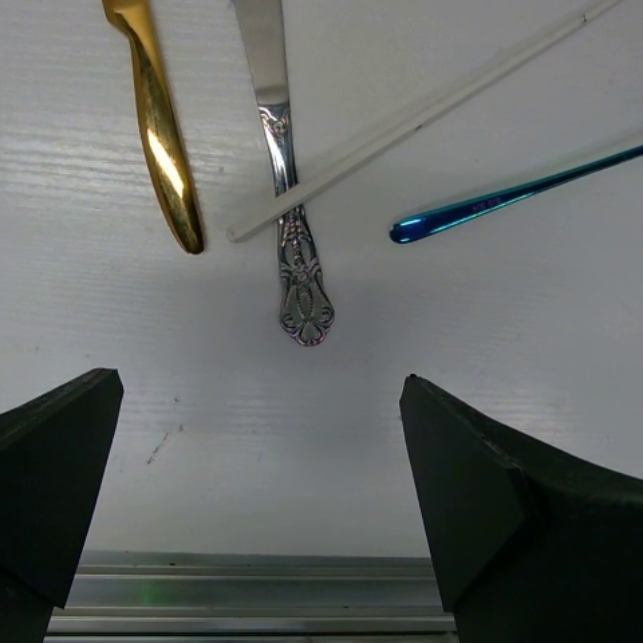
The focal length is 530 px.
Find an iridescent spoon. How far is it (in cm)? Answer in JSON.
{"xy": [417, 227], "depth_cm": 24.7}
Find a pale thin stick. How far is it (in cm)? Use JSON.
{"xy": [351, 154], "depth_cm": 23.9}
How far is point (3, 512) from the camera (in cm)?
8.9
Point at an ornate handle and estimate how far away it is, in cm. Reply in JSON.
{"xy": [307, 314], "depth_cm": 25.4}
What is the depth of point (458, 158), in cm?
24.4
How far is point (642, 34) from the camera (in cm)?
23.5
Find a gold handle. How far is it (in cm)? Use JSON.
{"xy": [173, 181], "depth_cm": 23.4}
